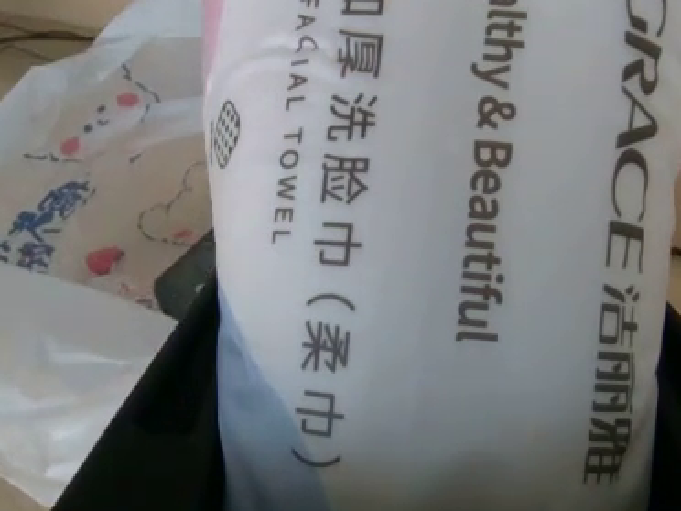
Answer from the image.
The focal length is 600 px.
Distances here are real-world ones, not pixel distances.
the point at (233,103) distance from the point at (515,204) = 4.2 centimetres.
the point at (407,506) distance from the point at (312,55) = 6.1 centimetres.
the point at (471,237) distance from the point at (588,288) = 1.7 centimetres.
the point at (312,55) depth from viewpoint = 8.0 centimetres.
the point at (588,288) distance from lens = 7.7 centimetres.
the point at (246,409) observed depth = 8.2 centimetres.
